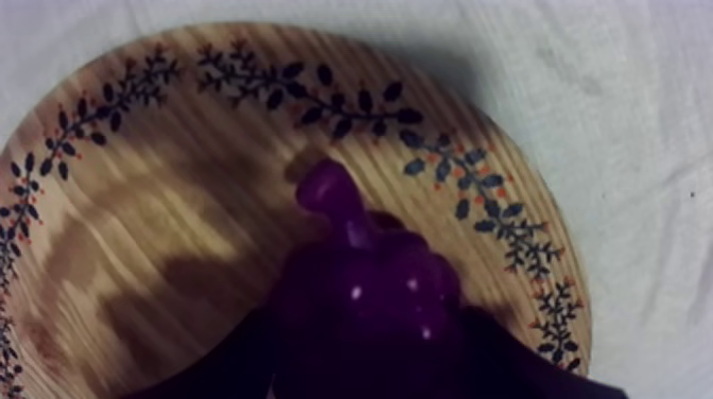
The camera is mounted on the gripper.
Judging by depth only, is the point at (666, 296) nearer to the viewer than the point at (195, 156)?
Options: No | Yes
No
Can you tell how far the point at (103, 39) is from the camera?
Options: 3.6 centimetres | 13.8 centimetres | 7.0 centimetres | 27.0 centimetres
13.8 centimetres
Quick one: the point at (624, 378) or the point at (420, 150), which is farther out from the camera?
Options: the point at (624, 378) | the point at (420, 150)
the point at (624, 378)
